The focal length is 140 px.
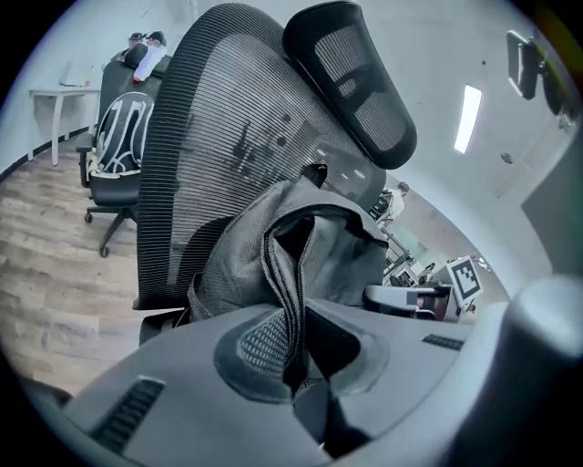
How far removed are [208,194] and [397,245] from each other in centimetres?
401.0

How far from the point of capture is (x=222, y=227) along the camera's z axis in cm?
18.8

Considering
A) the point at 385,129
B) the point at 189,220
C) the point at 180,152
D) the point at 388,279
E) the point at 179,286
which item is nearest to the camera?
the point at 180,152

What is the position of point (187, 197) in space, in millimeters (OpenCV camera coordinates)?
(-132, -43, 143)

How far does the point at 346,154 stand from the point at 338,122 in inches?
2.74

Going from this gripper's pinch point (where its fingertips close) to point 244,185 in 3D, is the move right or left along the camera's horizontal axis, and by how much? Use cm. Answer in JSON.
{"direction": "left", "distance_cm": 7.6}

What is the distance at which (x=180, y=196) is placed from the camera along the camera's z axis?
13.8 centimetres

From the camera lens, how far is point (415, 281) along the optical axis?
2216 mm

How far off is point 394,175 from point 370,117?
12.415 feet

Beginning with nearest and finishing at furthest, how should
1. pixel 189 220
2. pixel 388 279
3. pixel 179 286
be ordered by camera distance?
pixel 189 220 → pixel 179 286 → pixel 388 279

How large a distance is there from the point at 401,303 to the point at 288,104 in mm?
318

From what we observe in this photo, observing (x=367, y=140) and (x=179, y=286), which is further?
(x=367, y=140)

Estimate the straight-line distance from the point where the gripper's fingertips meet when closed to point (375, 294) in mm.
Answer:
133

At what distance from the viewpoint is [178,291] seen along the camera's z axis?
0.608 ft

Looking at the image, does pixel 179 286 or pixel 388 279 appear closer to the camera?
pixel 179 286

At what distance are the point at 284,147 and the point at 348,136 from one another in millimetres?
157

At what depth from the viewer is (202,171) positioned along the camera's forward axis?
141 mm

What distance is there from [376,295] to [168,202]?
0.994ft

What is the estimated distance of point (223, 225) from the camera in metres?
0.188

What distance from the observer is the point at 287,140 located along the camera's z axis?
0.182 metres

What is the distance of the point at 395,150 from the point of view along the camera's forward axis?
0.850 feet

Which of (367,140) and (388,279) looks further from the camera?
(388,279)

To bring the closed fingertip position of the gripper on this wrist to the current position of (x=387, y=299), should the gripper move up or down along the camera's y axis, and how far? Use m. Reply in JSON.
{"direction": "down", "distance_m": 0.040}

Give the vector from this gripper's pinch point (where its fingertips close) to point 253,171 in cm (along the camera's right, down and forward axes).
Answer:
(-6.4, -13.9, 6.9)

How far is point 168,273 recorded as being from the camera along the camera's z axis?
165mm

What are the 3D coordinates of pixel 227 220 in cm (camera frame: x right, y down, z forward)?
(-9.7, -1.8, 18.9)

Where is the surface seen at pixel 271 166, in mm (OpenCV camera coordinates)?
(-32, -98, 191)
